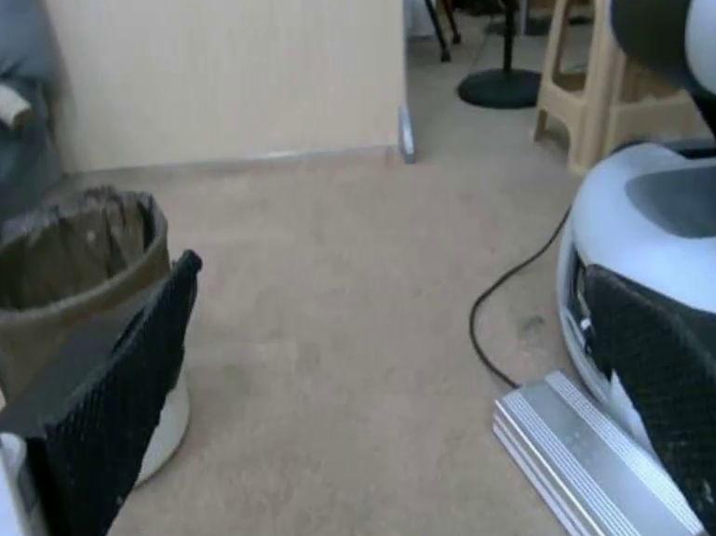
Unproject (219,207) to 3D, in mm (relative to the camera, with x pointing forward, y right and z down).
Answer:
(1304, -393, -131)

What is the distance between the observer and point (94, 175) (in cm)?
156.2

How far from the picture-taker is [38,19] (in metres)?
1.367

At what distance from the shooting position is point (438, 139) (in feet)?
5.247

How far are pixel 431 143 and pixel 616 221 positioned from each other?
99.1 centimetres

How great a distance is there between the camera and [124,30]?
56.07 inches

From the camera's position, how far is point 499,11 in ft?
11.618

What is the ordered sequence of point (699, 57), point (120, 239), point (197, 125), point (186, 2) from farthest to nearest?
point (197, 125), point (186, 2), point (120, 239), point (699, 57)

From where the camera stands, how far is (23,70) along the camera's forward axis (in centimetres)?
135.0

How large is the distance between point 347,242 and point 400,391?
435 millimetres

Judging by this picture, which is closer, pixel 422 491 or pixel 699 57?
pixel 699 57

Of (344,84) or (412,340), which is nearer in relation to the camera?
(412,340)

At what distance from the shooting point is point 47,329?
1.673 feet

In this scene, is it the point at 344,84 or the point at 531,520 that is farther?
the point at 344,84

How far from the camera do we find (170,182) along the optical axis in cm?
145.9

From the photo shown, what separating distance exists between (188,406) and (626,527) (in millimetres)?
613

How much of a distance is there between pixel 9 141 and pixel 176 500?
111.1 centimetres

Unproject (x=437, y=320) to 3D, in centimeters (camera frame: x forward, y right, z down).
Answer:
(85.8, 15.2, 7.4)

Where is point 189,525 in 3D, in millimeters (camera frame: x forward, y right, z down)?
(577, -216, 249)

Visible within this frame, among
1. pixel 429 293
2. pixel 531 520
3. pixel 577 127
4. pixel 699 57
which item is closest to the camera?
pixel 699 57

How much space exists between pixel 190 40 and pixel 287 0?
321 mm

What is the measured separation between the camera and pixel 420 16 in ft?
9.380

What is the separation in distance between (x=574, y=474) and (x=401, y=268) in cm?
52.4
